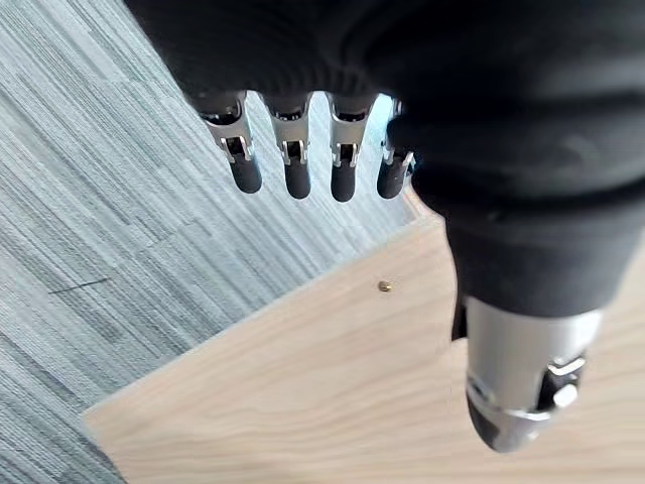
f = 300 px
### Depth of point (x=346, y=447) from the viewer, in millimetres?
246 millimetres, roughly.

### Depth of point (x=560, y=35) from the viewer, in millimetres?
34 millimetres, roughly.

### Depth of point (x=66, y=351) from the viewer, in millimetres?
556 millimetres, roughly.

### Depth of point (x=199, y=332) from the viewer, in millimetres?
775 millimetres, roughly.

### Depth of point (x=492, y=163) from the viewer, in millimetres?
45 millimetres, roughly.

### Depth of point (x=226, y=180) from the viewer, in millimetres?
1152 millimetres, roughly.

